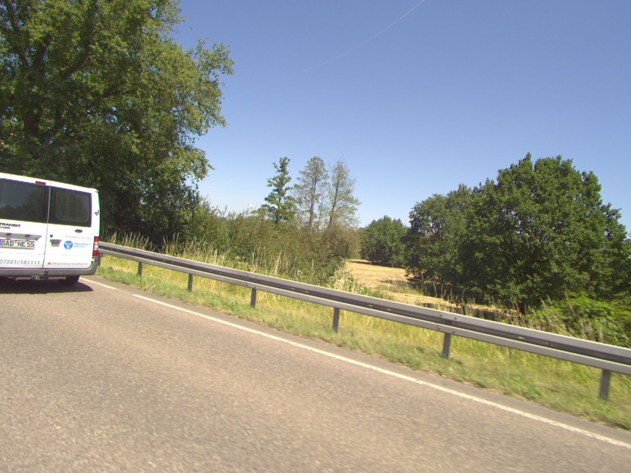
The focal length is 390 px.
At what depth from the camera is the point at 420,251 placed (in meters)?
56.1

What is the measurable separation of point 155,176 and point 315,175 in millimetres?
37340

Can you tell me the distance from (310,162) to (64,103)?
44505mm

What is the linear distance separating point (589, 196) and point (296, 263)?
2311cm

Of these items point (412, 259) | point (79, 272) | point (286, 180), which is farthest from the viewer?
point (412, 259)

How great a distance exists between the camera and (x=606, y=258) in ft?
86.0

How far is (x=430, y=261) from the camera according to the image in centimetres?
5406

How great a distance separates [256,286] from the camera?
7.88 meters

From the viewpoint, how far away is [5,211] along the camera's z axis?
584cm

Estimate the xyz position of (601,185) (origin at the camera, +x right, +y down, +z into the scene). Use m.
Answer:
(22.27, -3.82, 29.36)

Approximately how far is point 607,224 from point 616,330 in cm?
2704

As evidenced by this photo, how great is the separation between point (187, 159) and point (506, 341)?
20.8m

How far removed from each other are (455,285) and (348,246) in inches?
366

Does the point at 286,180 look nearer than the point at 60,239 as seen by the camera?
No

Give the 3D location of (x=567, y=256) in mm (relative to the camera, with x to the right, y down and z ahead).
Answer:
(16641, 1297, 24921)

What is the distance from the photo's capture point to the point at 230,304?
7.74 meters

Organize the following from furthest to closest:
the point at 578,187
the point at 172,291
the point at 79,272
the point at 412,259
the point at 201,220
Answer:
1. the point at 412,259
2. the point at 578,187
3. the point at 201,220
4. the point at 172,291
5. the point at 79,272

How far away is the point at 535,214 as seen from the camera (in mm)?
26833

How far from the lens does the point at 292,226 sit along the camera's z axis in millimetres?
31672

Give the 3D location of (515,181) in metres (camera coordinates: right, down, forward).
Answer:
(15.88, -4.18, 30.33)

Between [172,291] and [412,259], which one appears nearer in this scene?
[172,291]

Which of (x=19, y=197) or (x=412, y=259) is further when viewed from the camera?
(x=412, y=259)

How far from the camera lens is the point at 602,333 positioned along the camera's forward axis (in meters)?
6.71
